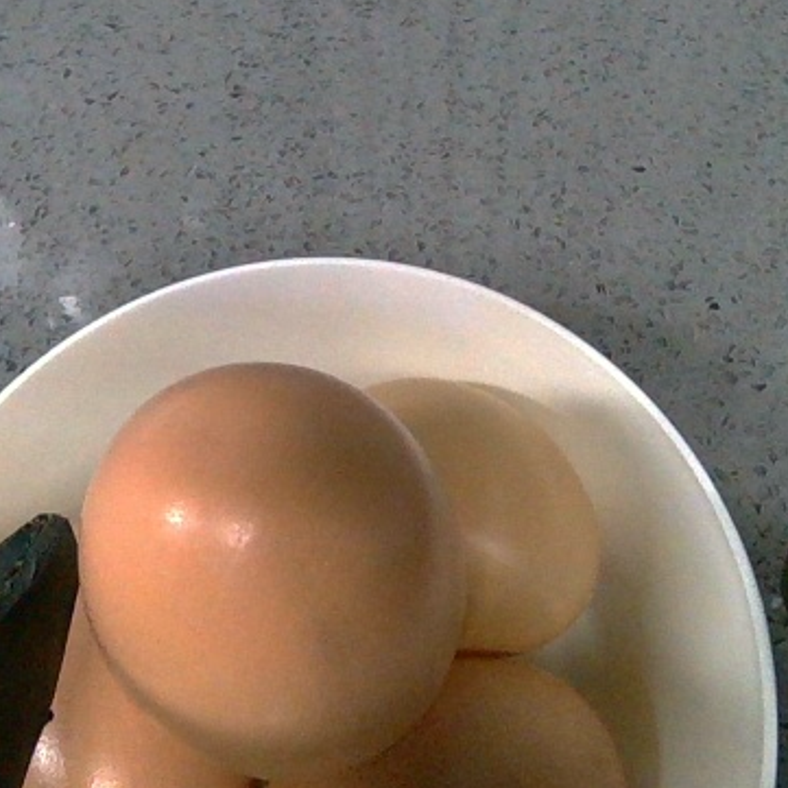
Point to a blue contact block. Not in the image.
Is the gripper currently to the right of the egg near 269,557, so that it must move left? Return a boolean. True
